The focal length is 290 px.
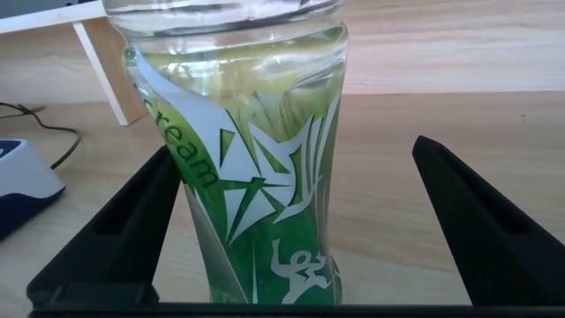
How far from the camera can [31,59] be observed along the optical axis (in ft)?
1.923

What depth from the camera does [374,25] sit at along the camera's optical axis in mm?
349

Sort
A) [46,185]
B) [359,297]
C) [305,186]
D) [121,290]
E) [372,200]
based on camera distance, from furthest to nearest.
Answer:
[46,185] → [372,200] → [359,297] → [305,186] → [121,290]

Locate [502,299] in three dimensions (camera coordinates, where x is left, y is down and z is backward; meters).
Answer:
(-0.056, 0.035, -0.072)

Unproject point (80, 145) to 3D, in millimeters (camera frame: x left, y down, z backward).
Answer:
(298, -23, -421)

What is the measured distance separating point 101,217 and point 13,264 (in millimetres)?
240

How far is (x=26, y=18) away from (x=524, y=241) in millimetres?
574

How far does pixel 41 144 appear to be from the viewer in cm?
43.4

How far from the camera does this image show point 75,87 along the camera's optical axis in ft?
1.951

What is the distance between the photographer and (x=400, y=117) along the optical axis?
13.26 inches

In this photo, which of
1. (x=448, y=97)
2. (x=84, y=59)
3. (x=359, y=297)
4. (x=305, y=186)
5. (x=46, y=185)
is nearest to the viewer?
(x=305, y=186)

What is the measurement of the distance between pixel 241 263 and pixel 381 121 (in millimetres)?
282

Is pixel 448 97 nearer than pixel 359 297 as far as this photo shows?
No

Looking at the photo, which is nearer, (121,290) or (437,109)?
(121,290)

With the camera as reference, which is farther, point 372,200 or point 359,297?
point 372,200

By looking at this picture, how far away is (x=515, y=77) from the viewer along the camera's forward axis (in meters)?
0.340

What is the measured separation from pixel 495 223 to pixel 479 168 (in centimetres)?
20.8

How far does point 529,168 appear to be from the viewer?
0.239 m

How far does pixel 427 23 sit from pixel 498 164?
186mm

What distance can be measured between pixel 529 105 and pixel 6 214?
54.9cm

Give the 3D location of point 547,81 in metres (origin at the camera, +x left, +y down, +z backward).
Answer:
(-0.313, -0.093, -0.332)

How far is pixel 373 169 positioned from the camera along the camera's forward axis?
0.268 m

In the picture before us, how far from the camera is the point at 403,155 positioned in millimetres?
279
